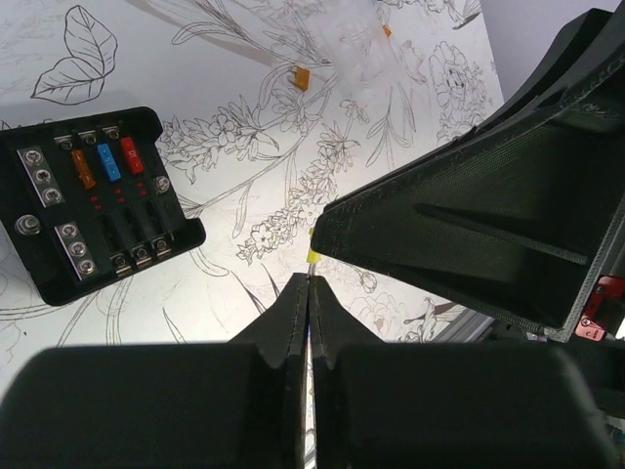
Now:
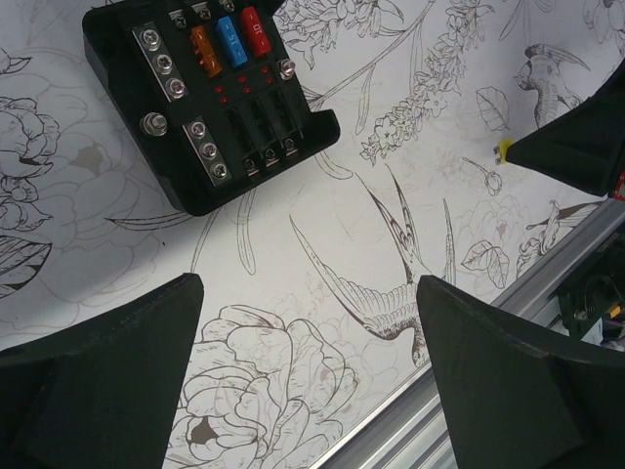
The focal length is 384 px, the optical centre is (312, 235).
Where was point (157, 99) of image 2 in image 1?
[33, 204]
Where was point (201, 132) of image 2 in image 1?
[72, 233]
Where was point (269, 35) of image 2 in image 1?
[148, 157]
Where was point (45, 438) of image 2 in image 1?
on the gripper
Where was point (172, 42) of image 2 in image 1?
[54, 160]
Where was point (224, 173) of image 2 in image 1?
[90, 268]
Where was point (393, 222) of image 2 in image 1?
hidden
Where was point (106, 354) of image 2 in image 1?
on the gripper
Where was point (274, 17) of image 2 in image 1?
[159, 143]
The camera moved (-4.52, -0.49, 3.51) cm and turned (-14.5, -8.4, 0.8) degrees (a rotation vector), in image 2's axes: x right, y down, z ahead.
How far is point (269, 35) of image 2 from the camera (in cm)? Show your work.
In image 1: (148, 157)
Lens distortion: small
Without the rotation = (148, 157) rotated by (14.5, 8.4, -0.8) degrees = (199, 57)
Disparity in x = 199 - 269 = -70 px
Pixels from centre = 199 - 312 = -113 px
Depth = (focal length * move right - pixels from centre * move ahead) / disparity = (384 * (-4.52) - (-113) * 3.51) / (-70) = (-1735.68 - (-396.63)) / (-70) = -1339.05 / (-70) = 19.1 cm
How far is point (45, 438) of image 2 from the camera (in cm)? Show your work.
In image 1: it moves with the camera, so can't triangulate
Estimated depth: about 6.5 cm
